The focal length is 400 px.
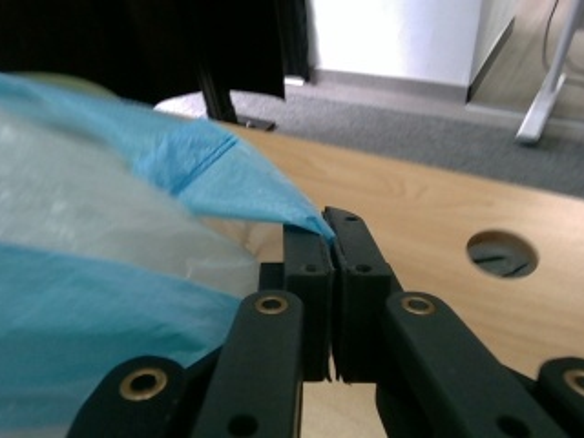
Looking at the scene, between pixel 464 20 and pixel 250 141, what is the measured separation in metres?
1.33

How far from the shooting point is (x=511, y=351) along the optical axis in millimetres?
248

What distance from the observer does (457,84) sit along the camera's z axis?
5.191 feet

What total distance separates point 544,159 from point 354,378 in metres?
1.50

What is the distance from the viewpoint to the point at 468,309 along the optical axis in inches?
10.74

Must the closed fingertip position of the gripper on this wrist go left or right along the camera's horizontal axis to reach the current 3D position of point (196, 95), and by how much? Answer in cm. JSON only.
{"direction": "left", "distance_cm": 43.1}

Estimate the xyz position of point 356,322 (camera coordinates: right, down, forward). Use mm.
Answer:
(13, 20, 79)

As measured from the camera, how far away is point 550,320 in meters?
0.26

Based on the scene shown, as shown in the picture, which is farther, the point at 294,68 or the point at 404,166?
the point at 294,68

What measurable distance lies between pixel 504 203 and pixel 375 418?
0.709 ft

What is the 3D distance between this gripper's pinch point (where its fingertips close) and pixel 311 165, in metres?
0.31

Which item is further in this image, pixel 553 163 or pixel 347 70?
pixel 347 70

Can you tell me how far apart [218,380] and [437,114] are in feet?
5.65

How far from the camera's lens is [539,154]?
52.78 inches

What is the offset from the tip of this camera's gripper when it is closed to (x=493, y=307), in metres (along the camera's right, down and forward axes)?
(0.130, 0.054, 0.158)

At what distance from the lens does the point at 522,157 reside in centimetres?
133.7

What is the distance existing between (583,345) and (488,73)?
1803 millimetres

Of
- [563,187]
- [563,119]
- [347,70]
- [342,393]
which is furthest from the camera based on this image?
[347,70]

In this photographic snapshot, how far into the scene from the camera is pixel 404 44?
5.237ft

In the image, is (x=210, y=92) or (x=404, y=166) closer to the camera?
(x=404, y=166)

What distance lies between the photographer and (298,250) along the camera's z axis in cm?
8.9

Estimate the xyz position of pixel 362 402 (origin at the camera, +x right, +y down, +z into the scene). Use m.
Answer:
(0.042, 0.110, 0.237)

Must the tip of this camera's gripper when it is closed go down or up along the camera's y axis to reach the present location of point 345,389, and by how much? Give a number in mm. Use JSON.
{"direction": "down", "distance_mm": 99}

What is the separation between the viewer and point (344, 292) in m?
0.08

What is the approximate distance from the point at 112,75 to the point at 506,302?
1384 millimetres

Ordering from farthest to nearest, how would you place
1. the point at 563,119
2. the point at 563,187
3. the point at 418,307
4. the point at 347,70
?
the point at 347,70 → the point at 563,119 → the point at 563,187 → the point at 418,307

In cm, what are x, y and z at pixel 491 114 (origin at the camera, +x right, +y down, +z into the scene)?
(76.2, -40.1, 152.0)
